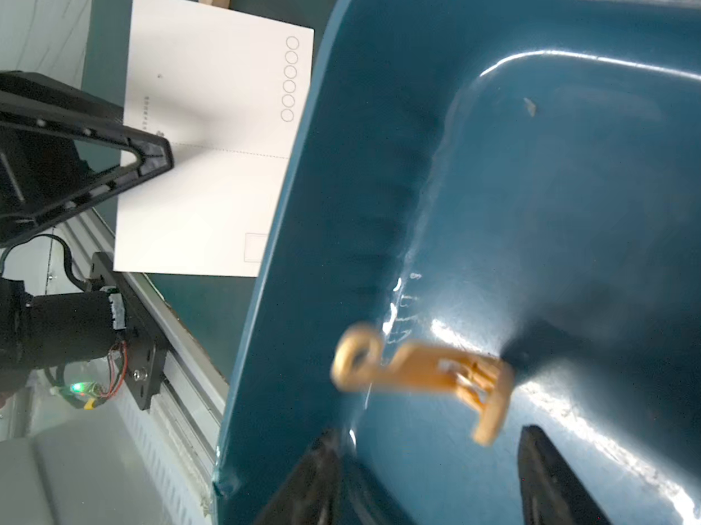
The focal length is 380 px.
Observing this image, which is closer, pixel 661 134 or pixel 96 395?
pixel 661 134

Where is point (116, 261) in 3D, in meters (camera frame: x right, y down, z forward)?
(-0.130, -0.002, 0.249)

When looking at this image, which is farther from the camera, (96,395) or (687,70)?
(96,395)

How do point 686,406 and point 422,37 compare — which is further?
point 422,37

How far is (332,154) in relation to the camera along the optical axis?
5.61 inches

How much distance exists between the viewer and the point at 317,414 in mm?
192

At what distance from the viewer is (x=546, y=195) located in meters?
0.130

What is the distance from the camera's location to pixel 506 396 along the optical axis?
0.452 ft

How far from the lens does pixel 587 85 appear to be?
0.117 m

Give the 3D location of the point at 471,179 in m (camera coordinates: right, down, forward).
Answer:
(0.052, -0.033, 0.153)

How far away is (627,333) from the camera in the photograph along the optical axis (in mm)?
111

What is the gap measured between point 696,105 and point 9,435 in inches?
37.59

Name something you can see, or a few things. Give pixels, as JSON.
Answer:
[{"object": "yellow peg", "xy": [420, 368]}]

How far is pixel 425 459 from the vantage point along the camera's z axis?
0.576 feet

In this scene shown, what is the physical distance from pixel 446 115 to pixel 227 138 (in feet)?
0.465

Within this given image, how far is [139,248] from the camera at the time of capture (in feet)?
0.815

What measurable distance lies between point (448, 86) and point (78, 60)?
0.637m

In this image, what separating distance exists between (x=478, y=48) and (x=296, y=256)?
0.105 metres
